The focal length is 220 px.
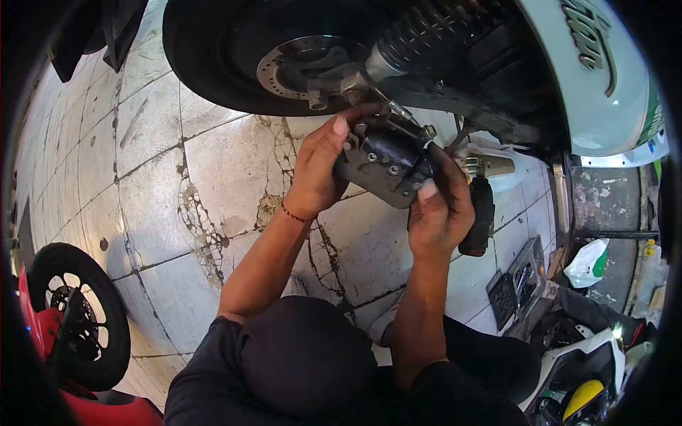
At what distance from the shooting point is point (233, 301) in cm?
28.1

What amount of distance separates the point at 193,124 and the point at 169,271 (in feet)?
1.391

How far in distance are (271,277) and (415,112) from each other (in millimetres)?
635

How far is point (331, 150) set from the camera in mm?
187

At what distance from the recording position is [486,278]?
698 millimetres

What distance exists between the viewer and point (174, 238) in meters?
0.473

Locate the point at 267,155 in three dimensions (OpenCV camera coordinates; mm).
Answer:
(-190, -141, 526)

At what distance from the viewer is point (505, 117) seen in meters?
0.290

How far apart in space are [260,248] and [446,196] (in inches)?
9.31

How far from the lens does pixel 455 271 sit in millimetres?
671

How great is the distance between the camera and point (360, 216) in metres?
0.581

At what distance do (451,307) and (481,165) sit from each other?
0.548 m

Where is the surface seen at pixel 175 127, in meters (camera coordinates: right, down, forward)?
(-0.476, -0.239, 0.459)

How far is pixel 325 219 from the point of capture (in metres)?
0.560

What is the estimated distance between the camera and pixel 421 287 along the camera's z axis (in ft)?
0.837

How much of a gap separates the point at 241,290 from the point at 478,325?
929 mm

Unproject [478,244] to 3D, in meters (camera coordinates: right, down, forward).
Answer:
(0.273, 0.068, 0.372)
